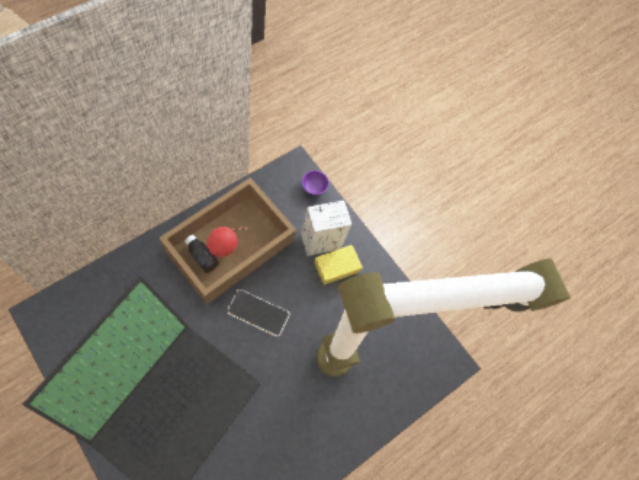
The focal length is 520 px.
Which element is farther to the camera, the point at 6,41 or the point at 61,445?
the point at 61,445

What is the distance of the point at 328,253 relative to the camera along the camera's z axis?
55.42 inches

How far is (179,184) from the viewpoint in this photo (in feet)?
6.26

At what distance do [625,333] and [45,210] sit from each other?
2420 millimetres

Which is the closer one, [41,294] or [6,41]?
[6,41]

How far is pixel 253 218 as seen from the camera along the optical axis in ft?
4.79

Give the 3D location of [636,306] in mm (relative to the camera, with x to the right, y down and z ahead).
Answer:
(1444, 303, 2475)

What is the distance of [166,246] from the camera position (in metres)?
1.32

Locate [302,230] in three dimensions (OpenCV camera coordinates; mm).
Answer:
(-47, -26, 1430)

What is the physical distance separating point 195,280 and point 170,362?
214 millimetres

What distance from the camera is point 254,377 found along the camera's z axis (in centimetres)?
128.0

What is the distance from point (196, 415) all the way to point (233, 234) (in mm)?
460

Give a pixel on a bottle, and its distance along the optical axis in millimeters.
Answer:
[202, 255], 1347 millimeters

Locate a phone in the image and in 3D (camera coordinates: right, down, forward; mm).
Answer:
(259, 313), at (-158, 193, 1348)

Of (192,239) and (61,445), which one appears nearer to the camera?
(192,239)

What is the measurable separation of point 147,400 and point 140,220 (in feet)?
2.94

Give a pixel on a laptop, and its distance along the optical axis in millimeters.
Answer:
[145,393], 1225 millimeters

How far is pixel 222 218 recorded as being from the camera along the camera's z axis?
1.45 metres

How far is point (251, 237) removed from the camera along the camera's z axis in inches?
56.55

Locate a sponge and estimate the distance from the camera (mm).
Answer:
(337, 265), 1398 mm

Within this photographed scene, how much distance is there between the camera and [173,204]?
2.00 meters
